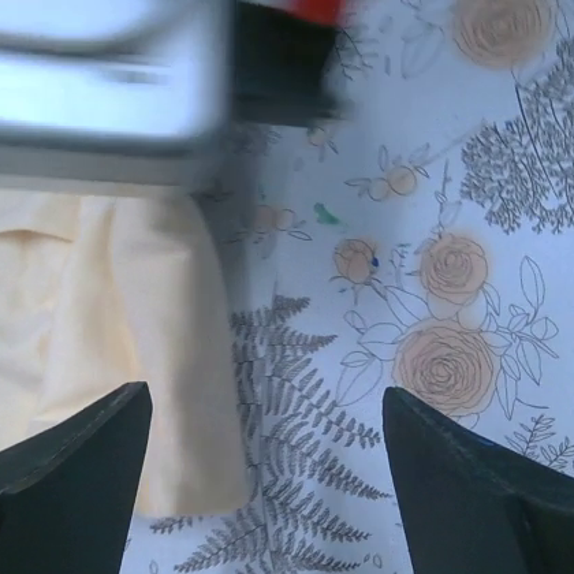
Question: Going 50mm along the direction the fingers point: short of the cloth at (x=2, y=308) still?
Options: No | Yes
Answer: Yes

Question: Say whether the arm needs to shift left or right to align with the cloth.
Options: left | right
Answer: left

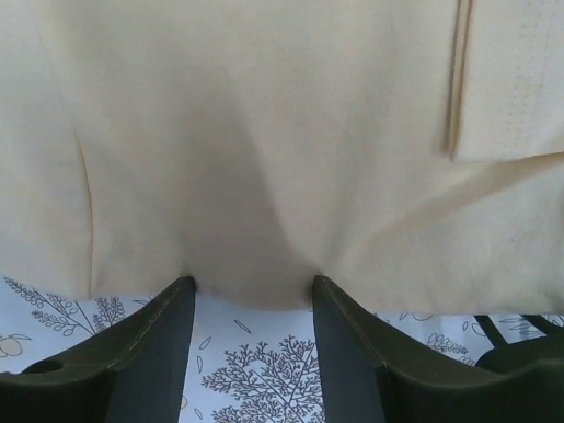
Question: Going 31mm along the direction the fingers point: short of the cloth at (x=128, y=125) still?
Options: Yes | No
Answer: No

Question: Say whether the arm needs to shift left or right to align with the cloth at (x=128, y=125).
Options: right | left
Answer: left

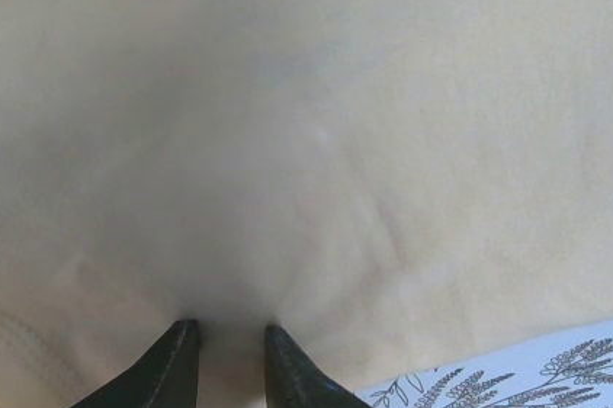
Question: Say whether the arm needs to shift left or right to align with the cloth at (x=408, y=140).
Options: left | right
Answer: right

